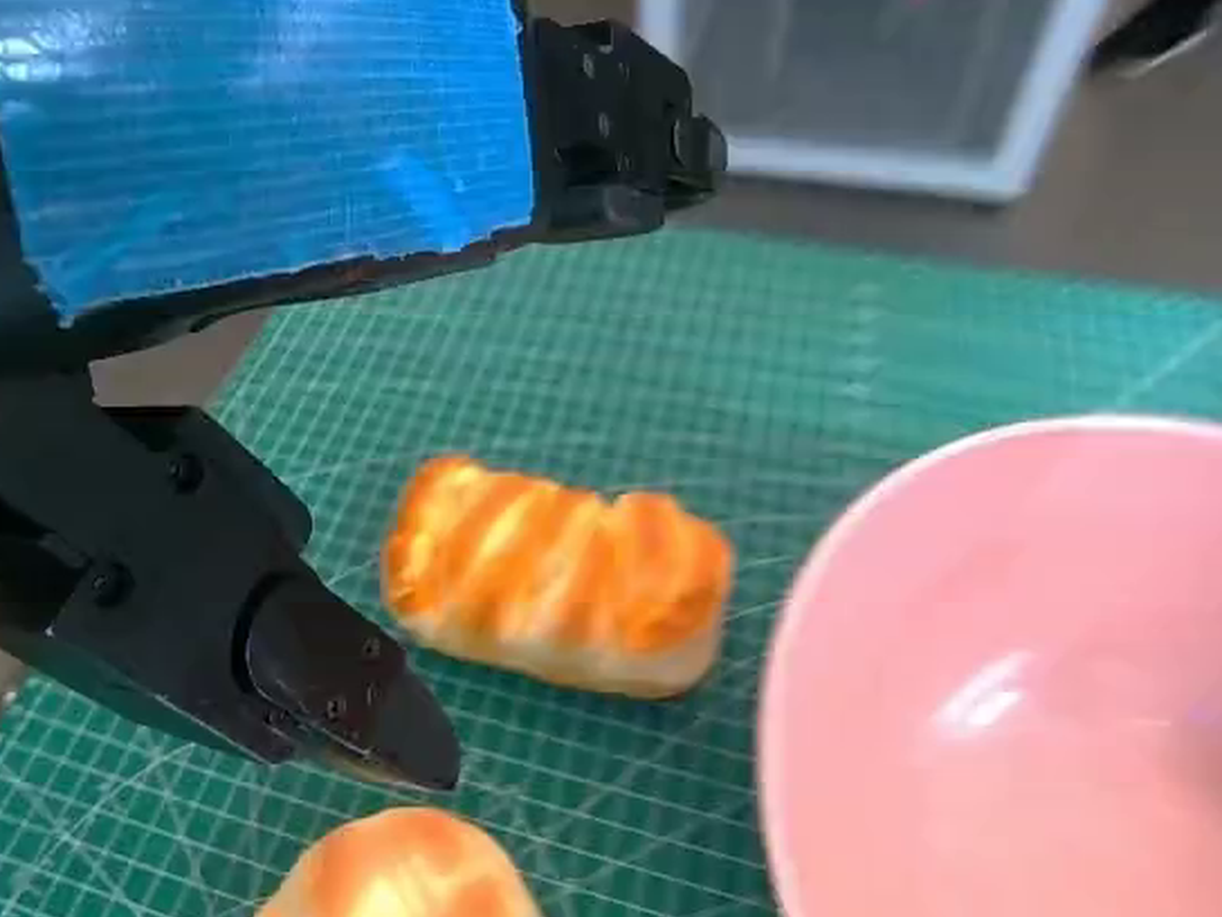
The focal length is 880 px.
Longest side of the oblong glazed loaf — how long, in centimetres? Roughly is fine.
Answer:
11
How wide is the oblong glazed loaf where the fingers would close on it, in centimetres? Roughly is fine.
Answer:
6
